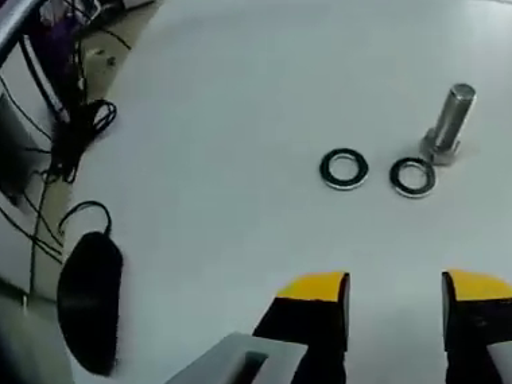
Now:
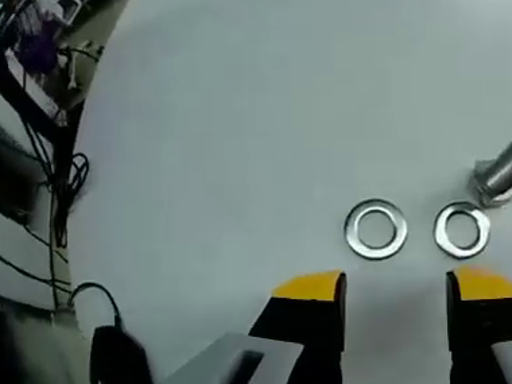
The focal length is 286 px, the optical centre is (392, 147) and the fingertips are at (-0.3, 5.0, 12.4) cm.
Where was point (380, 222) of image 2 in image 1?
[348, 165]
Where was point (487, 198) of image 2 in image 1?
[436, 157]
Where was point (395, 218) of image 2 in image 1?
[360, 163]
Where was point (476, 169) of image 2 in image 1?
[427, 135]
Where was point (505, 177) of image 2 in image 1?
[447, 132]
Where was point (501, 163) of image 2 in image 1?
[442, 122]
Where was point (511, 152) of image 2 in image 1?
[447, 109]
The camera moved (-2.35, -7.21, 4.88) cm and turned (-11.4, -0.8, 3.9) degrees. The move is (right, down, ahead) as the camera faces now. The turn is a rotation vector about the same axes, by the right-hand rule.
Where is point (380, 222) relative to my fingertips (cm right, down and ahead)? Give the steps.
In image 1: (348, 165)
Lens distortion: small
With the camera's turn undone = (348, 165) rotated by (11.4, 0.8, -3.9) degrees = (351, 111)
Parallax in y = 111 − 222 = -111 px
Pixels from centre = 111 − 147 = -36 px
Depth = (focal length × move down − pixels from centre × move ahead) ÷ parallax = (286 × (-7.21) − (-36) × 4.88) ÷ (-111) = (-2062.06 − (-175.68)) ÷ (-111) = -1886.38 ÷ (-111) = 17.0 cm
Right of the camera ≈ -0.7 cm
Down from the camera ≈ 4.6 cm
Offset = (right, down, depth) − fingertips = (-0.7, 4.6, 17.0) − (-0.3, 5.0, 12.4) = (-0.4, -0.4, 4.6) cm
Between the fingers? no
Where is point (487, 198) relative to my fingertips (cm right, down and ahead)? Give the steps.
In image 1: (436, 157)
Lens distortion: small
With the camera's turn undone = (436, 157) rotated by (11.4, 0.8, -3.9) degrees = (439, 96)
Parallax in y = 96 − 198 = -102 px
Pixels from centre = 96 − 147 = -51 px
Depth = (focal length × move down − pixels from centre × move ahead) ÷ parallax = (286 × (-7.21) − (-51) × 4.88) ÷ (-102) = (-2062.06 − (-248.88)) ÷ (-102) = -1813.18 ÷ (-102) = 17.8 cm
Right of the camera ≈ 6.2 cm
Down from the camera ≈ 3.4 cm
Offset = (right, down, depth) − fingertips = (6.2, 3.4, 17.8) − (-0.3, 5.0, 12.4) = (6.5, -1.6, 5.4) cm
Between the fingers? no
